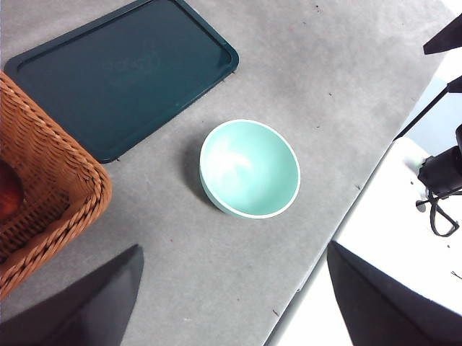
1. Suppose the red apple near (x=11, y=192) and a cup placed at the exact middle of the image trade positions. Which way does the red apple near (x=11, y=192) travel, left or right?
right
2. If a hook dragged the red apple near (x=11, y=192) horizontally until it reached the nearer side edge of the picture, would it move left or right?
left
